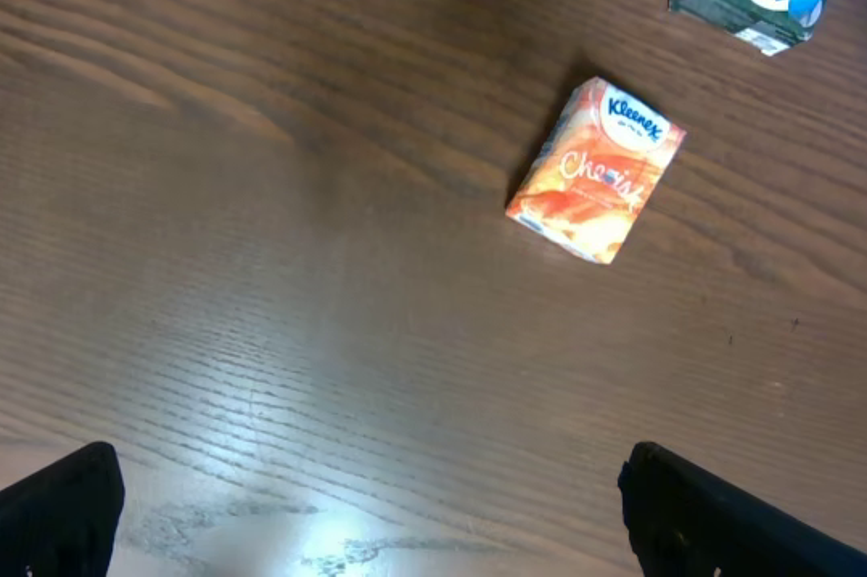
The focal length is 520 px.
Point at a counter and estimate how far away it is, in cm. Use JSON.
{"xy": [253, 322], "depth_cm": 26.6}
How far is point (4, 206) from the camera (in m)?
0.251
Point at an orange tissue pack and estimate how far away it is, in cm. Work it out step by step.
Position in the image: (597, 171)
Edge pixels: (555, 242), (638, 98)
Size in pixels = √((638 − 555)² + (242 − 98)²) = 166 px
Physical size ≈ 7.5 cm
Depth = focal length × physical size / size in pixels = 520 × 7.5 / 166 = 23.5 cm
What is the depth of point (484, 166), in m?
0.268
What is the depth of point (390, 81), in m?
0.260
